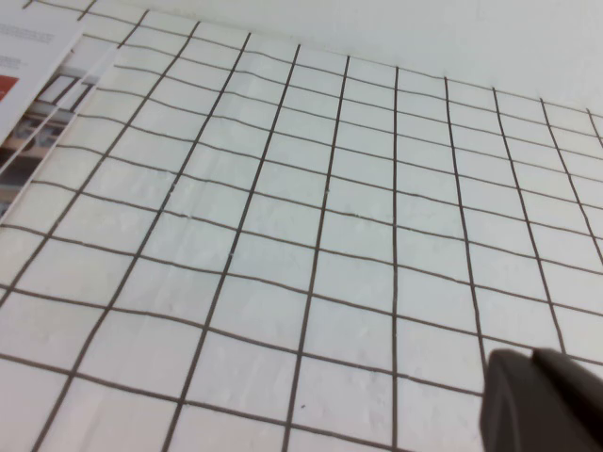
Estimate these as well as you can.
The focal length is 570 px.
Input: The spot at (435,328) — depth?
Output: approximately 373 millimetres
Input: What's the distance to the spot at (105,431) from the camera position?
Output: approximately 281 millimetres
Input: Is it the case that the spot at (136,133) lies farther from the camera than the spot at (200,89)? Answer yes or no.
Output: no
